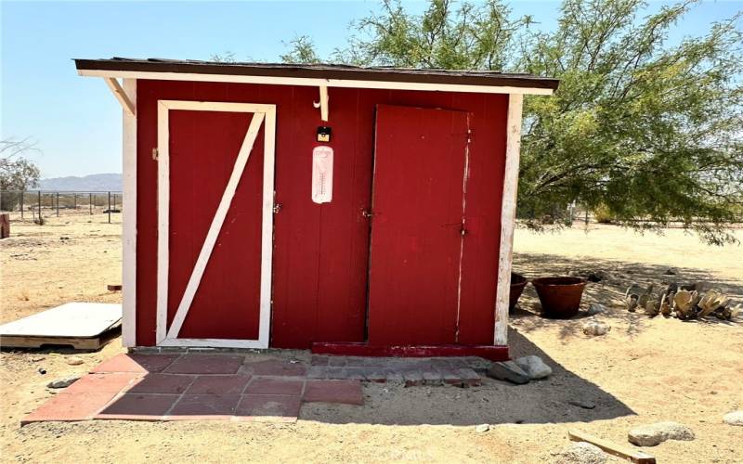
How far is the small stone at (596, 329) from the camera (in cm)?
596.5
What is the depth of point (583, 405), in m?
3.95
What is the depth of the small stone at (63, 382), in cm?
393.6
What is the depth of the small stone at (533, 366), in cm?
457.8
